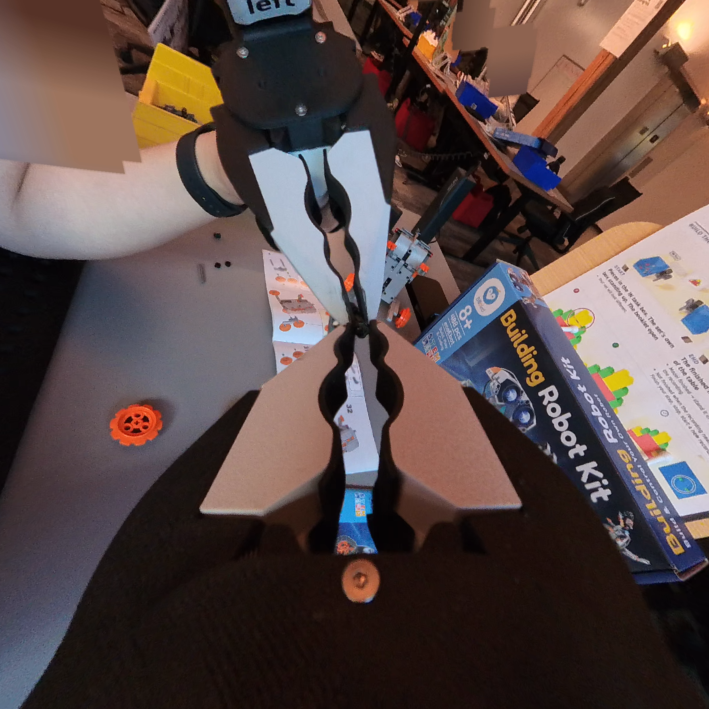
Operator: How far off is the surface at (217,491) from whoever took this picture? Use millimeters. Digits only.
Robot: 69
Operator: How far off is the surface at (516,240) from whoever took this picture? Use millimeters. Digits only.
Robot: 3022
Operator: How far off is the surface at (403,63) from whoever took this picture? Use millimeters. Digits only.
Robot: 2871
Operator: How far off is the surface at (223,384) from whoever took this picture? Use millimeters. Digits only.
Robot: 381
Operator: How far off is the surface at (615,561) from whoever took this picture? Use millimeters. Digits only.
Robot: 54
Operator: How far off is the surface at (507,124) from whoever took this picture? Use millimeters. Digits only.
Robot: 2289
